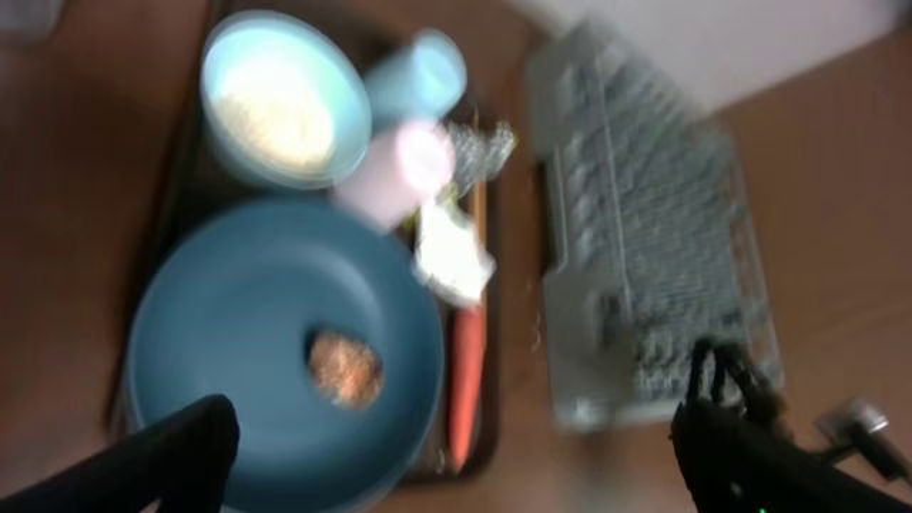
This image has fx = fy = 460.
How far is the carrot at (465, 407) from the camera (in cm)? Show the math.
Physical size ≈ 13.0 cm
Edges: (463, 464), (470, 310)
Size in pixels = √((470 − 463)² + (464 − 310)²) = 154 px
Depth = focal length × physical size ÷ size in pixels = 460 × 13.0 ÷ 154 = 38.8 cm
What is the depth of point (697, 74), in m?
0.888
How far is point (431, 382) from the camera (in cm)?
34.6
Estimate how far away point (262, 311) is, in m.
0.319
